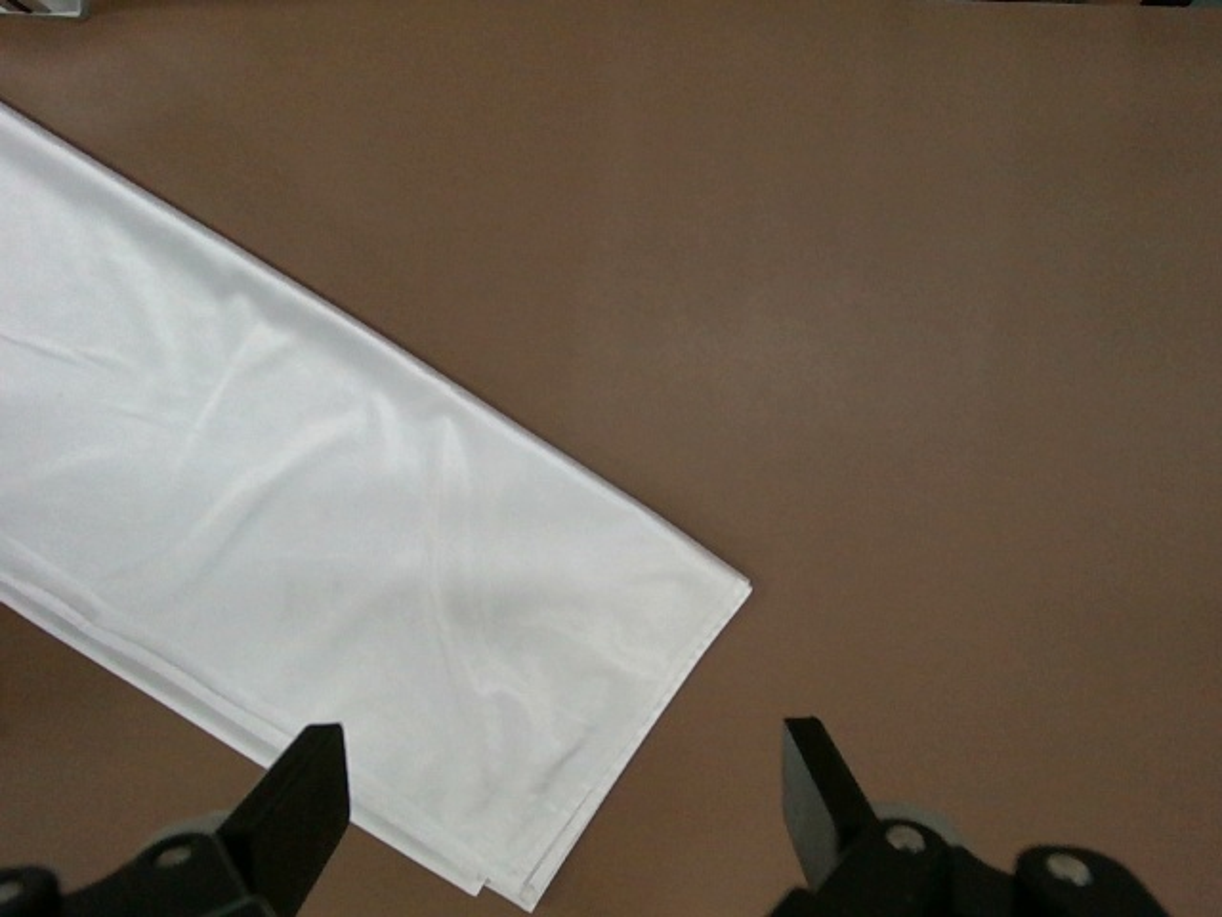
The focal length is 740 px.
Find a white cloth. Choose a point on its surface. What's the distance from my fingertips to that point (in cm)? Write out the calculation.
Where the fingertips would meet: at (567, 730), depth ≈ 16.4 cm
White cloth: at (289, 518), depth ≈ 60.5 cm
Forward = object depth - fingertip depth = 60.5 - 16.4 = 44.1 cm
Right of the fingertips ≈ -25.7 cm
Down from the fingertips ≈ -1.3 cm
Total distance = sqrt(forward^2 + right^2 + down^2) = sqrt(44.1^2 + (-25.7)^2 + (-1.3)^2) = 51.1 cm
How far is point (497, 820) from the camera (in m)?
0.61
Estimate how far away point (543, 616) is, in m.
0.60
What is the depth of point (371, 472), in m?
0.60
